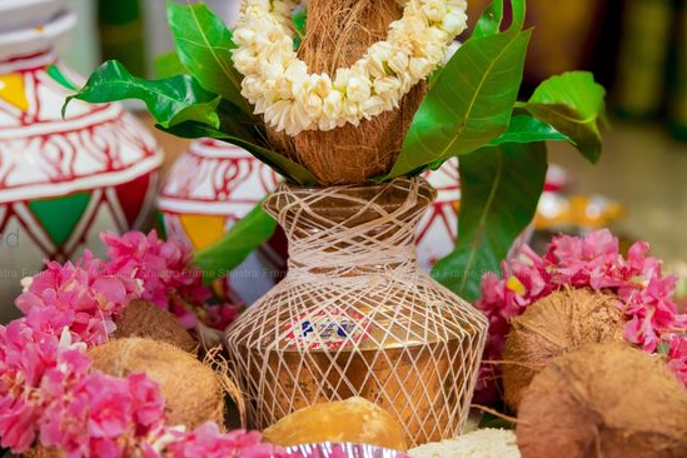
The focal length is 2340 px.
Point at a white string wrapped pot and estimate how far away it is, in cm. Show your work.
Location: (359, 315)
Edge pixels: (289, 188), (427, 441)
Apparent span = sqrt((427 - 289)^2 + (441 - 188)^2) = 288 px
Real span ≈ 17.7 cm
Depth = focal length * real span / apparent span = 2340 * 17.7 / 288 = 143.8 cm
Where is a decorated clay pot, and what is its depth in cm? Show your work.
Location: (245, 184)
Edge pixels: (158, 199), (456, 227)
Apparent span = sqrt((456 - 158)^2 + (227 - 199)^2) = 299 px
Real span ≈ 22.0 cm
Depth = focal length * real span / apparent span = 2340 * 22.0 / 299 = 172.2 cm
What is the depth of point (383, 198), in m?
1.440
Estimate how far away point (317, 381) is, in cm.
142.8
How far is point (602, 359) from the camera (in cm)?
131.5
